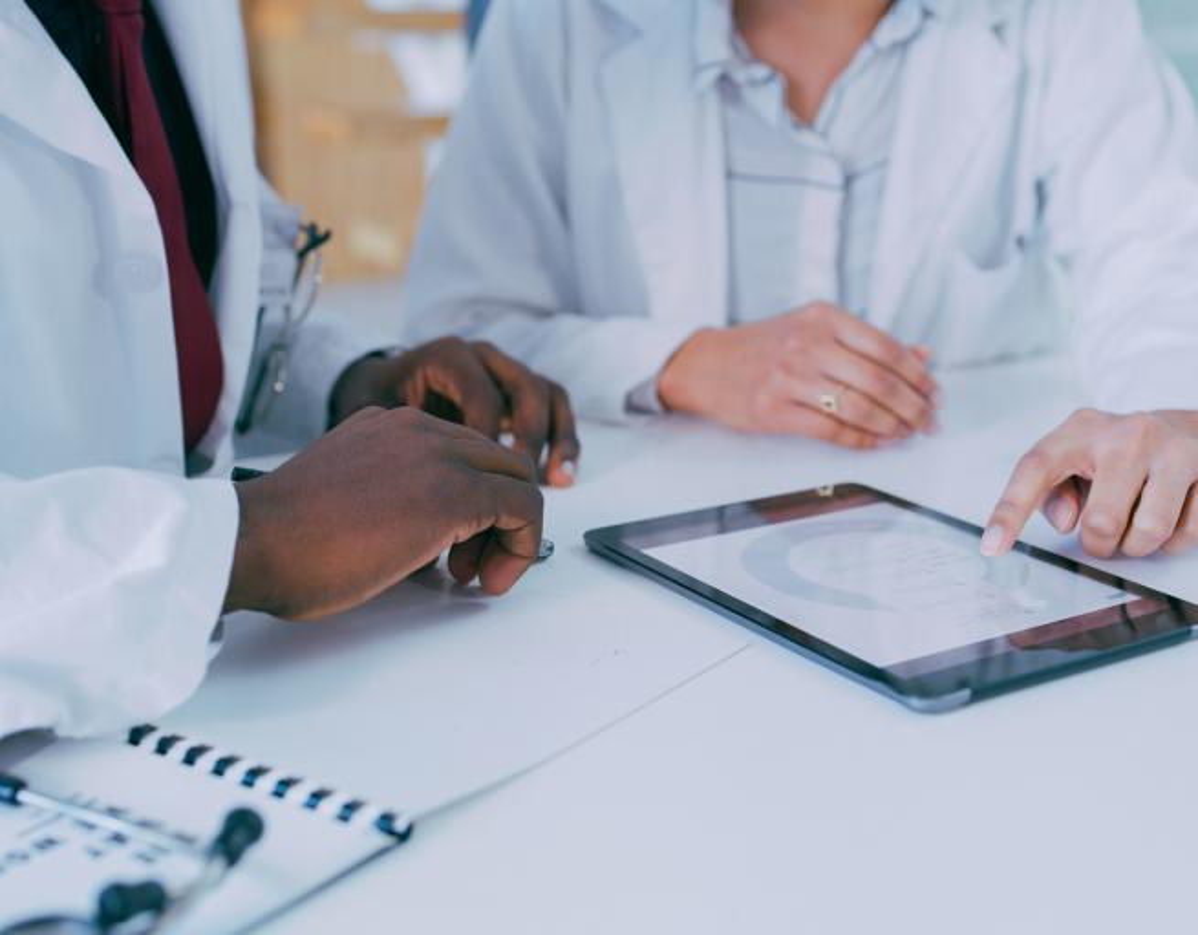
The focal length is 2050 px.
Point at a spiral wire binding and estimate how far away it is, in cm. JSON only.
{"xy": [269, 780], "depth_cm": 78.1}
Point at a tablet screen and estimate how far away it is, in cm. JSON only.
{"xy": [887, 582], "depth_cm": 97.9}
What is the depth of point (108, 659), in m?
0.832
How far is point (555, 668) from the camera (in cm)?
89.5
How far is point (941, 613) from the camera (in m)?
0.937
